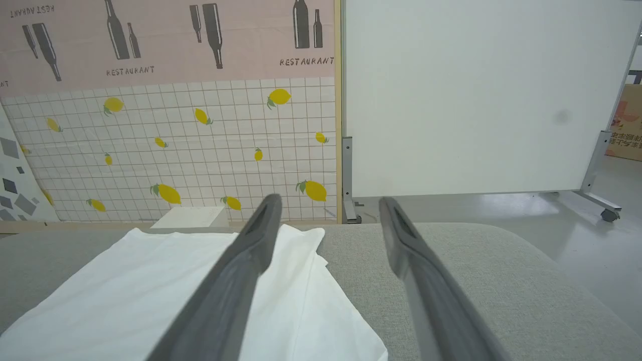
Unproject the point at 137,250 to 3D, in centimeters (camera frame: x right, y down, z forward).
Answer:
(-29.9, 11.4, 39.8)

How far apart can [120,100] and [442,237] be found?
1073 millimetres

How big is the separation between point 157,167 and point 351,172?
30.89 inches

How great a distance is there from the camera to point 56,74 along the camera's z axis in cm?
80.9

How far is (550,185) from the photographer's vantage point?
1096 mm

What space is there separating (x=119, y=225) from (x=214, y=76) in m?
0.797

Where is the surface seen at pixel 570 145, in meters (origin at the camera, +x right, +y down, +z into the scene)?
(1.075, -0.152, 1.017)

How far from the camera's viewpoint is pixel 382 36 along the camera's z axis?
34.26 inches

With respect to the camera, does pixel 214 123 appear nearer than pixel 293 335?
No

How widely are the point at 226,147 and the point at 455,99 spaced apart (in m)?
0.895

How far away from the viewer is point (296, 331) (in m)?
0.256

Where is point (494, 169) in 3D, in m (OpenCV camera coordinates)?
(0.766, -0.049, 1.073)

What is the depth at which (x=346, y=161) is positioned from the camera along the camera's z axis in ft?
3.402

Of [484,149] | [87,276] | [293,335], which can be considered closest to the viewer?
[293,335]

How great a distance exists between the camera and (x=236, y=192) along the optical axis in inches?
38.53

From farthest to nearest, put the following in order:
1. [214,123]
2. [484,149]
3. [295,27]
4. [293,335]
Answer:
[484,149] → [214,123] → [295,27] → [293,335]

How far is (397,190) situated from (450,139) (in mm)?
304

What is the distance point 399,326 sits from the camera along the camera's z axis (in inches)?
10.31

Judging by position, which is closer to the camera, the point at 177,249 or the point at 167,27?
the point at 177,249

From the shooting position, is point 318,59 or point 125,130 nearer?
point 318,59

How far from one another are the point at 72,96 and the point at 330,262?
43.35 inches

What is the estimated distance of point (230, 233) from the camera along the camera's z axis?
1.464 feet

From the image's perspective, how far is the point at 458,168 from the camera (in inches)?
42.32
